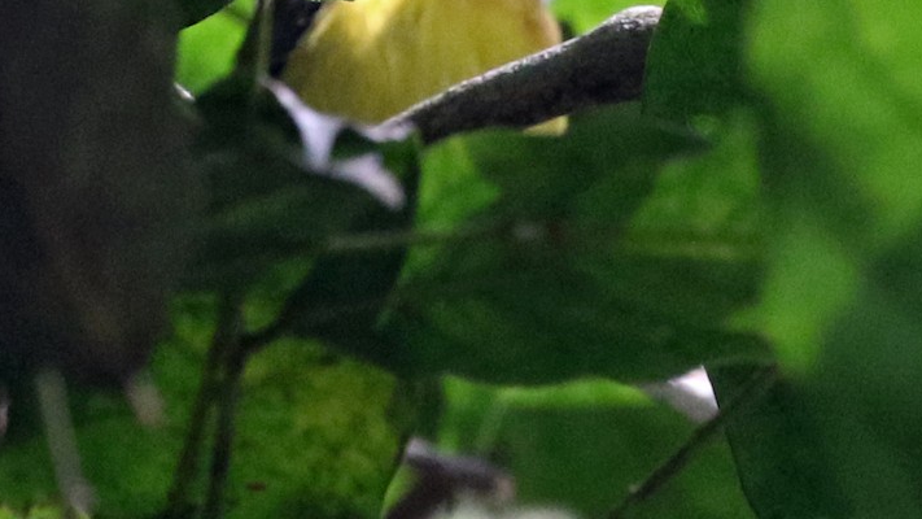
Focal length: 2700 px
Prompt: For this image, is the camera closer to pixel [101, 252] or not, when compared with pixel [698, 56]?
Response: yes

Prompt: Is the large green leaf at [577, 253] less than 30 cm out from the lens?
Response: no

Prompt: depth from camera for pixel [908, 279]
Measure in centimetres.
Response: Roughly 33.9 cm.

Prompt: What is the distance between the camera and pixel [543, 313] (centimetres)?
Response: Maybe 37.9 cm.

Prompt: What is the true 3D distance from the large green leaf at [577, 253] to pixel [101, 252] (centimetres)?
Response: 7.3 cm or so.

